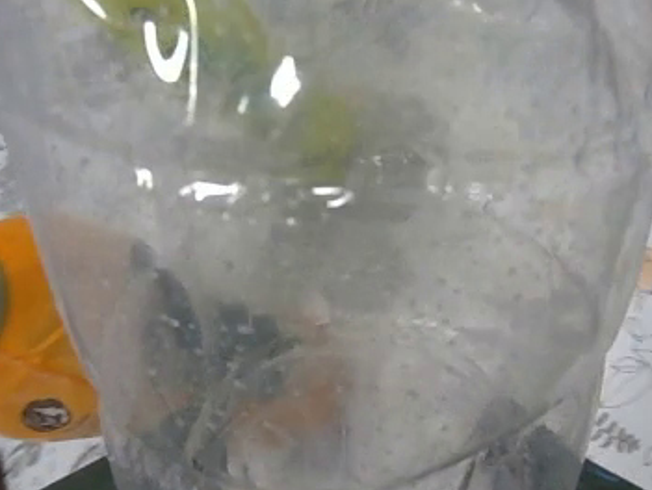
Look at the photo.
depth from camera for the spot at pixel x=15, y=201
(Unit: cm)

46.8

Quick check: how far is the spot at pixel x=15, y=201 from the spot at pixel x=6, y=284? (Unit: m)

0.306

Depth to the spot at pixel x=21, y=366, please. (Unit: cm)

18.6

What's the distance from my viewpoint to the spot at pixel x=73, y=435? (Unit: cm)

20.8

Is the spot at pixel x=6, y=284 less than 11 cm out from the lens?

nope

